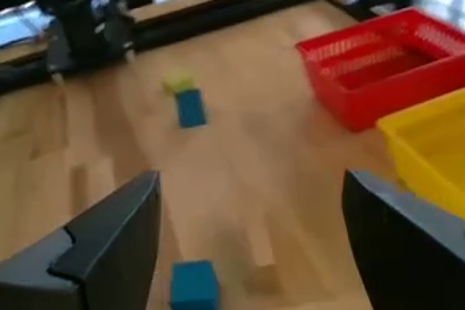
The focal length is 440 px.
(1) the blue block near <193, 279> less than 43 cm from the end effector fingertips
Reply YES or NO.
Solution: YES
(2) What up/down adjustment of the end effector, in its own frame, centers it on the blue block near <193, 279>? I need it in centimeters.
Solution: 15.2 cm down
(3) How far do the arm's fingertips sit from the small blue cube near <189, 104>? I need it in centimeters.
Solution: 38.0 cm
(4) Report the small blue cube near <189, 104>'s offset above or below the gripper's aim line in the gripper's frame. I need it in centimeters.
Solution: 10.5 cm down
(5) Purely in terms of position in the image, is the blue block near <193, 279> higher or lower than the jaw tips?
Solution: lower
